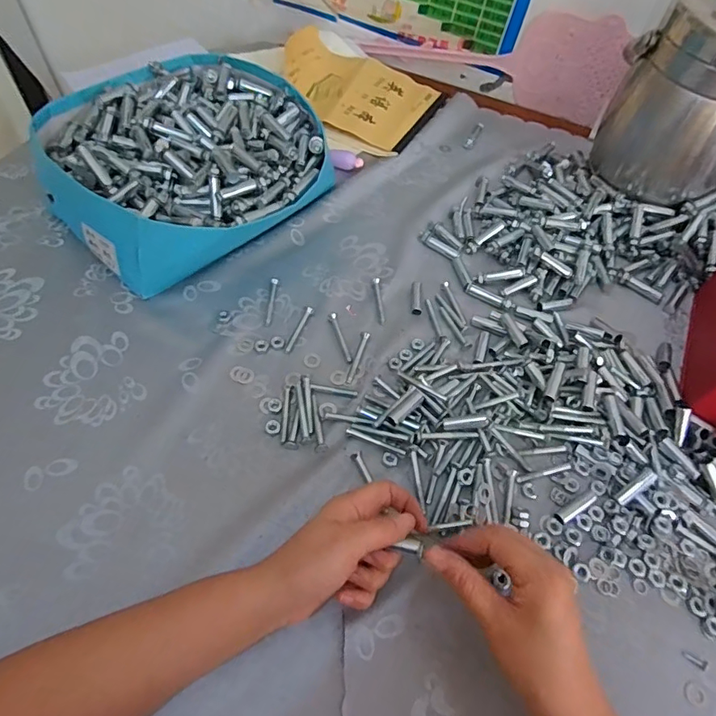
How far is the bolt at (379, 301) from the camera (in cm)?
52.9
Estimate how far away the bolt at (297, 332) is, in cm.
50.6
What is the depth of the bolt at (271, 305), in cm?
51.7
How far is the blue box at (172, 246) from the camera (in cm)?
56.4
